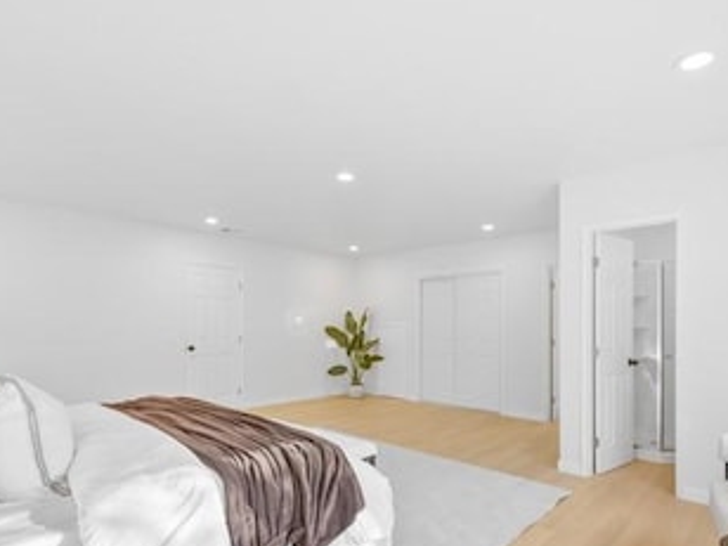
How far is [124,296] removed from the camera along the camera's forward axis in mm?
5822

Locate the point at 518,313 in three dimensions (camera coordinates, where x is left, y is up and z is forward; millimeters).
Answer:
(-2113, -608, 6431)

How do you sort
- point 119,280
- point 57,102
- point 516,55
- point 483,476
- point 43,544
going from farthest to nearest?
1. point 119,280
2. point 483,476
3. point 57,102
4. point 516,55
5. point 43,544

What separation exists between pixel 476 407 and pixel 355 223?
3112mm

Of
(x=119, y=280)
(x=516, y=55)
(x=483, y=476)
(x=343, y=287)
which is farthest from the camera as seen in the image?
(x=343, y=287)

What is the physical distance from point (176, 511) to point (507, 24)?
232 cm

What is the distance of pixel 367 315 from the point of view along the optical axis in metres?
8.11

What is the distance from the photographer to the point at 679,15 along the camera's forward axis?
6.57 ft

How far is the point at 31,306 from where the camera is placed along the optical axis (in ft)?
16.9

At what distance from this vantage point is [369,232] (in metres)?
6.42

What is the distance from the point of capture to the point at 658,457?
13.6ft

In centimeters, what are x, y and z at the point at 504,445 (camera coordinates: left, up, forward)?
(-144, -178, 467)

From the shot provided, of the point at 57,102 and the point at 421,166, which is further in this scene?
the point at 421,166

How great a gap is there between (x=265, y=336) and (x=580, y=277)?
15.2ft

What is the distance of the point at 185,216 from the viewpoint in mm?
5665

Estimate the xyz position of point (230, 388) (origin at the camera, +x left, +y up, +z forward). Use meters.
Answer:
(1.80, -1.66, 6.61)

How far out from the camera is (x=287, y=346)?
735cm

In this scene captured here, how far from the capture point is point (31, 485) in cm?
186

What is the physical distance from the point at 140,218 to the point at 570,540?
5408 mm

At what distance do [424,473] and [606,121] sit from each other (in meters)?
2.79

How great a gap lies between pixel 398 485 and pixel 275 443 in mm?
1519

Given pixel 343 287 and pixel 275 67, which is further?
pixel 343 287

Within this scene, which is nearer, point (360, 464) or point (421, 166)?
point (360, 464)
